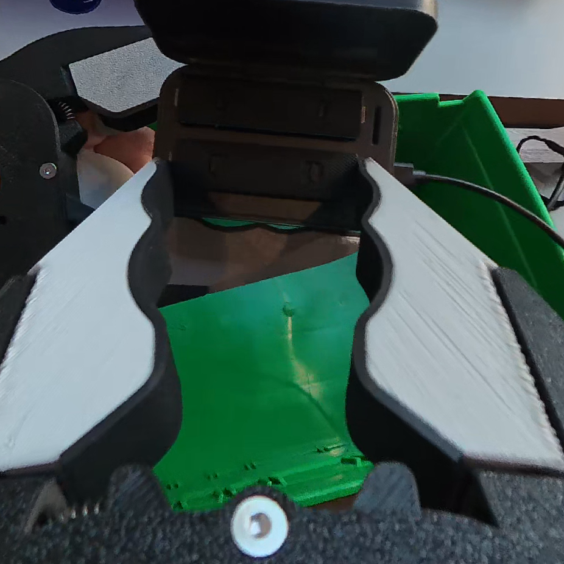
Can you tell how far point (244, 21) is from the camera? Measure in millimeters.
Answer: 116
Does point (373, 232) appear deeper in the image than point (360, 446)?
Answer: Yep.
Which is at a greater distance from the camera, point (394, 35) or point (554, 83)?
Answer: point (554, 83)
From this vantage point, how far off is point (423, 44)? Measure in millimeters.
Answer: 121
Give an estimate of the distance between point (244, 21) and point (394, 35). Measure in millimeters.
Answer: 38
